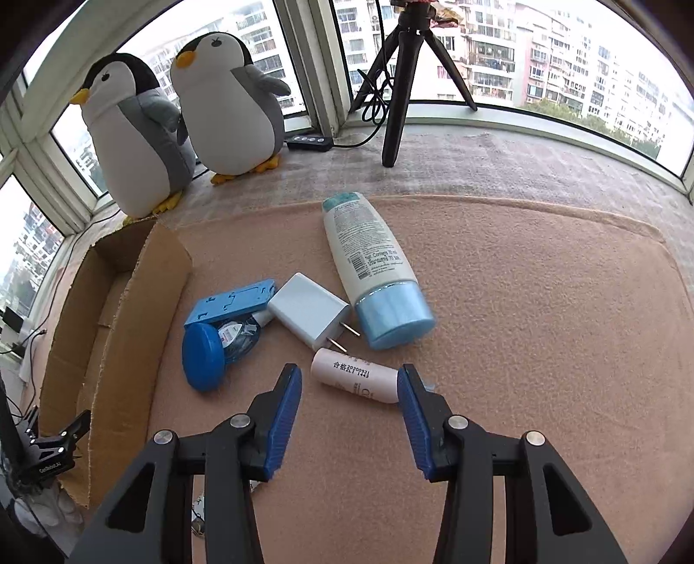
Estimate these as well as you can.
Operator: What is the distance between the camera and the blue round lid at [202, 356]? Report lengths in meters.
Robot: The blue round lid at [202, 356] sits about 0.157m away.
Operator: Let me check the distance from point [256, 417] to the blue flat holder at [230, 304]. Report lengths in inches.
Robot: Around 5.1in.
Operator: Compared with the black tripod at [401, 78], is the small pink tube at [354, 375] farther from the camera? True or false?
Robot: false
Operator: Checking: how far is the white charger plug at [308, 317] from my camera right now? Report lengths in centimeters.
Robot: Approximately 16.2cm.
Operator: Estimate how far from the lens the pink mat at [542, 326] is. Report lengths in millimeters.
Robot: It's about 151mm away.
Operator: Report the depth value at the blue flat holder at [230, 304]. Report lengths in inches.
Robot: 7.4in.
